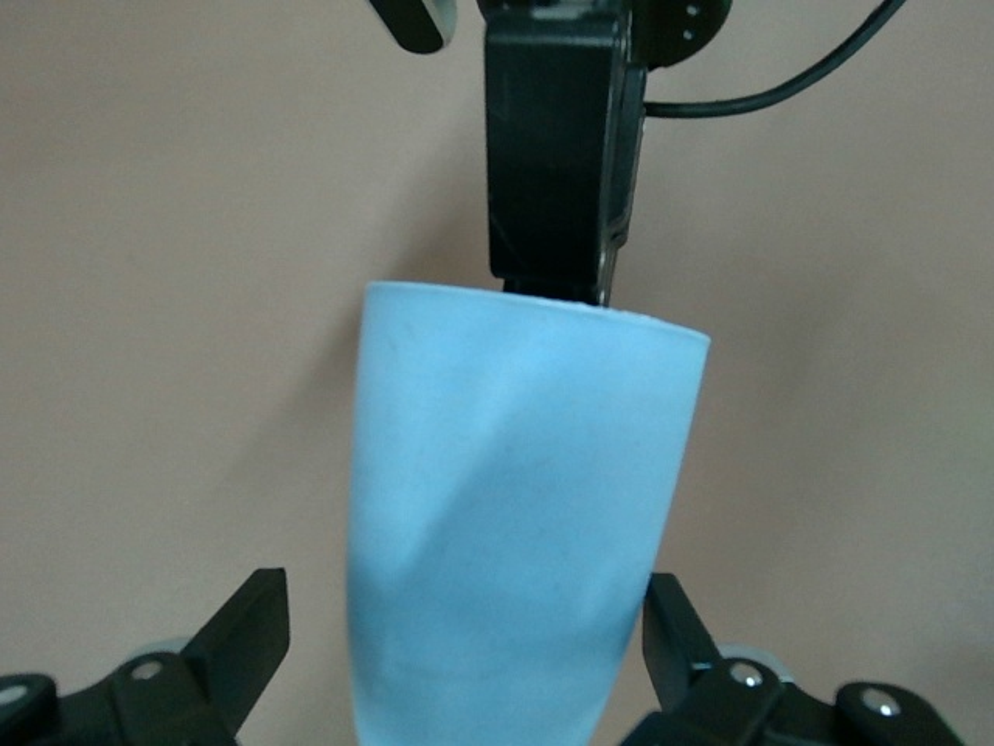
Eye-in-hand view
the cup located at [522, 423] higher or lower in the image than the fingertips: higher
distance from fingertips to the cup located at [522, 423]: 7.4 cm
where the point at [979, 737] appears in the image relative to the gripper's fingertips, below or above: below
